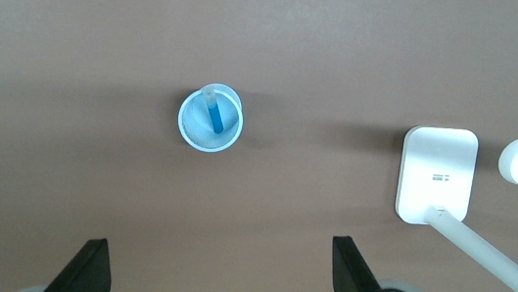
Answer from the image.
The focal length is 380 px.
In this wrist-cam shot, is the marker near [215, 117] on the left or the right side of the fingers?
The marker near [215, 117]? left.
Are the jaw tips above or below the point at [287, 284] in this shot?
In the shot, the jaw tips are above the point at [287, 284].
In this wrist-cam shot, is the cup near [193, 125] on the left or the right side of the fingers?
The cup near [193, 125]? left.
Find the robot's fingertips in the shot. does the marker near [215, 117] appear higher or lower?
The marker near [215, 117] is higher in the shot.
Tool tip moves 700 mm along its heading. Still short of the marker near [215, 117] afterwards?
No.
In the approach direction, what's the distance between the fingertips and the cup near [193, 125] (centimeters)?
Around 42.3 cm forward.
